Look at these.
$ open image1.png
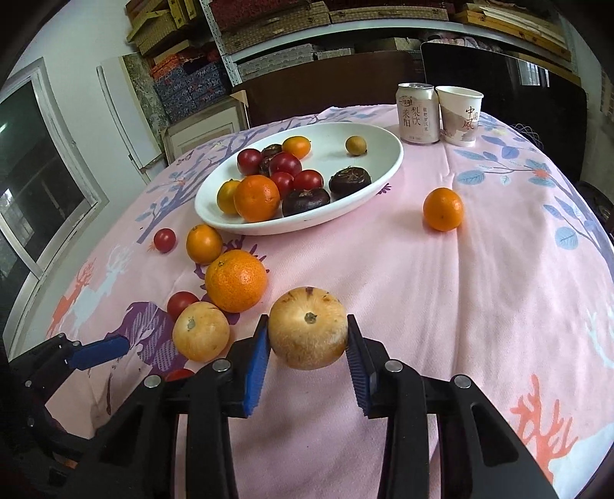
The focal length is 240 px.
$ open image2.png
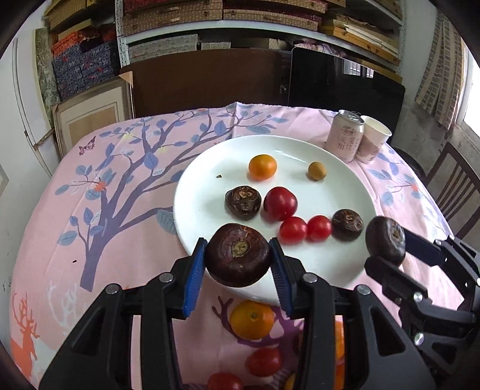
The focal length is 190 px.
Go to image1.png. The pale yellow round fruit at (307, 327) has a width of 3.7 cm.
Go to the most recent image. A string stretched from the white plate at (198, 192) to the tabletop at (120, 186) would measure 14.3 cm.
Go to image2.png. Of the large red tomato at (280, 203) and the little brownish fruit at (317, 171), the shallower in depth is the large red tomato.
